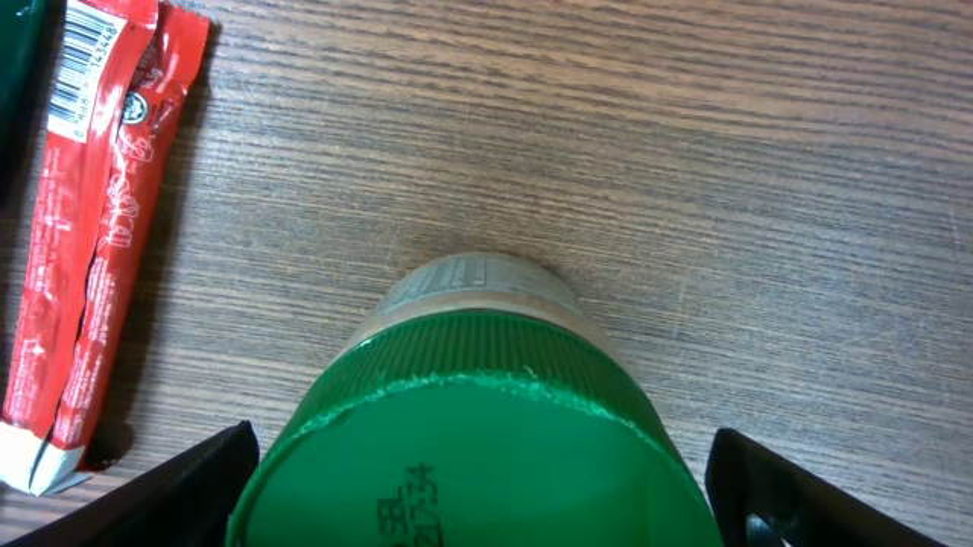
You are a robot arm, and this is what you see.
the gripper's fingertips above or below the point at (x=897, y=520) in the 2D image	above
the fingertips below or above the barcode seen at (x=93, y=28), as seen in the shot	below
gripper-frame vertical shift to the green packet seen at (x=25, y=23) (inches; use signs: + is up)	3
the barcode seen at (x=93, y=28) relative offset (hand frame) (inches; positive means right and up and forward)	-4, 3, 2
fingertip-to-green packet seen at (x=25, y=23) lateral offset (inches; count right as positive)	-4
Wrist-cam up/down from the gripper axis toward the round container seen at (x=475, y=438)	up
